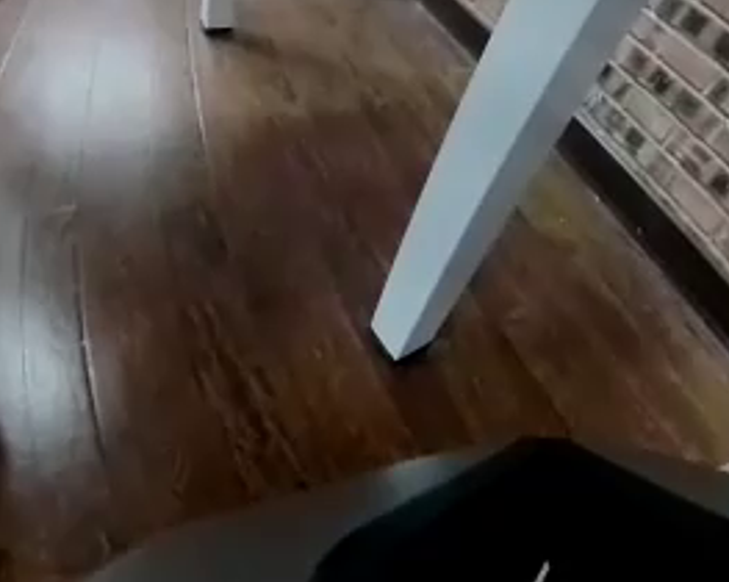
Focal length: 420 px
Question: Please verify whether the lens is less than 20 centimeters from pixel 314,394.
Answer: nope

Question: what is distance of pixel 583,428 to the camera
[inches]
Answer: about 17.8 inches

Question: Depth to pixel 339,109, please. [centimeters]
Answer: about 72.3 centimeters

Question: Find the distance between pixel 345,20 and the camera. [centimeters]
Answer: about 93.6 centimeters

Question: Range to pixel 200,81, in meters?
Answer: about 0.694 meters

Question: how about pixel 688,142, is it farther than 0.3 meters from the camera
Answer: yep

